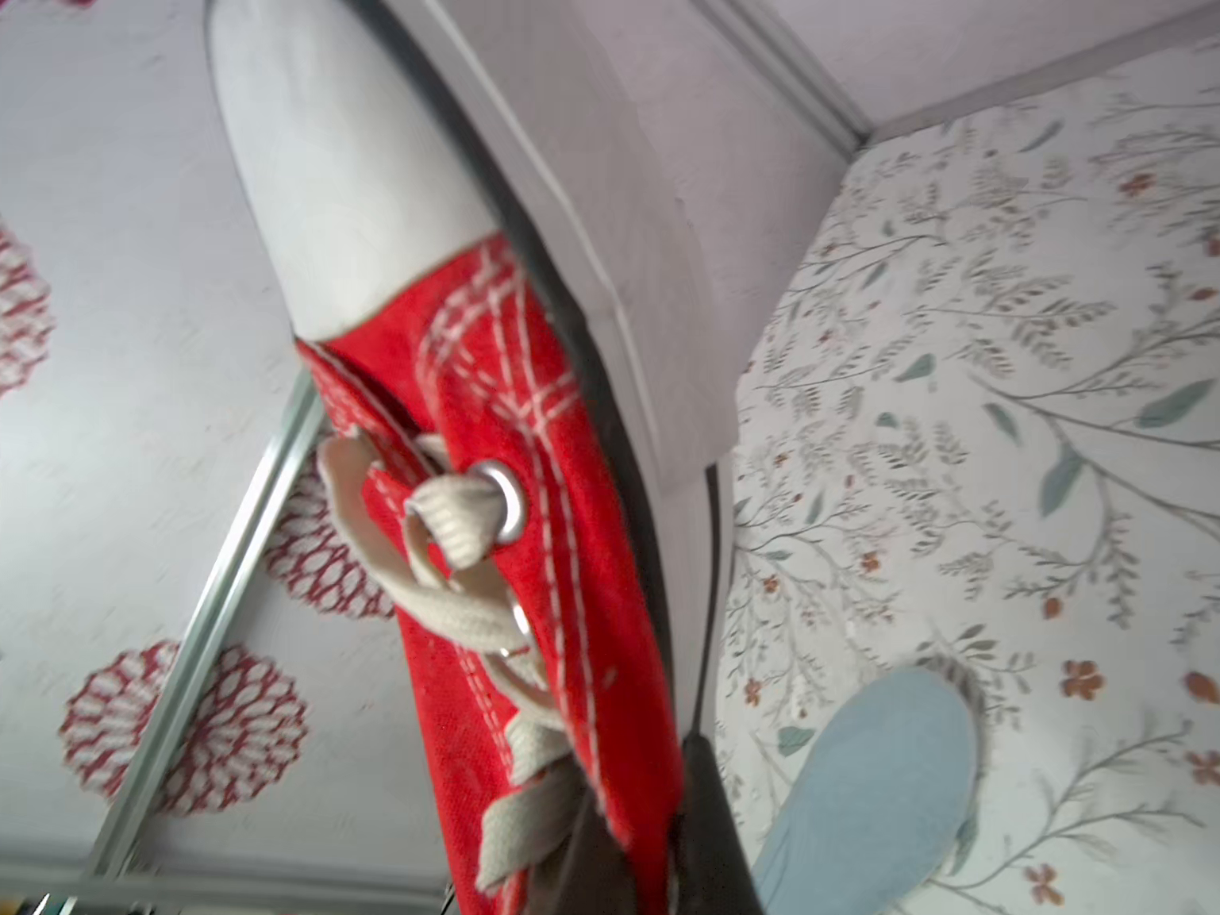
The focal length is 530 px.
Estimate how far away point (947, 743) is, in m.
0.271
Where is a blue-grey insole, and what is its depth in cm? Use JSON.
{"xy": [865, 824], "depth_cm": 28.7}
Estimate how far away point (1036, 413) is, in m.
0.298
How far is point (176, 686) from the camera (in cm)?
51.8
